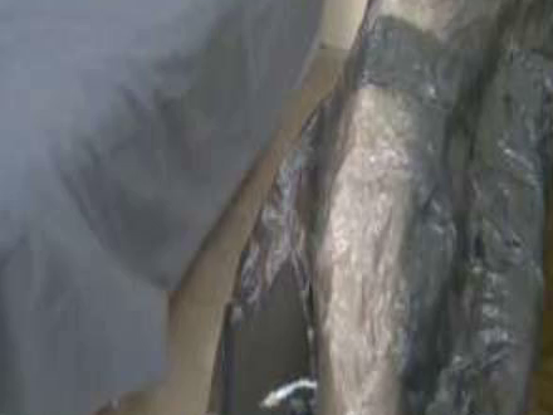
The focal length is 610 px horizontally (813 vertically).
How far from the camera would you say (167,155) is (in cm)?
57.2

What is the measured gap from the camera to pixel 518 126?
13.3cm

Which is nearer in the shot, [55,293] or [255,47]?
[55,293]

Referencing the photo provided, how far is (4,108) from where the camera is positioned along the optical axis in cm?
47.6

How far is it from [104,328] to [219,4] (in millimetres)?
285

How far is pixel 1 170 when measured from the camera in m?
0.43

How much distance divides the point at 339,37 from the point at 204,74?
0.57 meters

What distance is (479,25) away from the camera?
0.13 meters

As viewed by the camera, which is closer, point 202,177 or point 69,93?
point 69,93

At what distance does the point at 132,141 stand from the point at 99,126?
3.6 centimetres

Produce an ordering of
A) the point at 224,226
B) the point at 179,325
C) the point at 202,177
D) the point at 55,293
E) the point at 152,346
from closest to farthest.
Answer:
the point at 55,293 < the point at 152,346 < the point at 202,177 < the point at 179,325 < the point at 224,226

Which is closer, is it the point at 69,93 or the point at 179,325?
the point at 69,93

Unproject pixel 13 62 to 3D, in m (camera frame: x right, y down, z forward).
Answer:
(-0.219, -0.090, 0.519)

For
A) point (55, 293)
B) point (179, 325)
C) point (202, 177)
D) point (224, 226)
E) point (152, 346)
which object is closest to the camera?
point (55, 293)

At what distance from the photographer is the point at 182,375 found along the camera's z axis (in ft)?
2.29

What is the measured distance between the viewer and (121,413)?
66.3 cm

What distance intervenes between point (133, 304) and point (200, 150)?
177 millimetres

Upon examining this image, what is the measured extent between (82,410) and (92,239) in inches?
4.85

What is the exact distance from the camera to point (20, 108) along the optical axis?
18.77 inches

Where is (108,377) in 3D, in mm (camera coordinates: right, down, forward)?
(-139, 106, 501)

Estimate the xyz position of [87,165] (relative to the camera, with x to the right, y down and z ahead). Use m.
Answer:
(-0.145, -0.024, 0.474)

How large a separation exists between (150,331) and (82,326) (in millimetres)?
61

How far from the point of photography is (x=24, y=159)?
44.3 centimetres
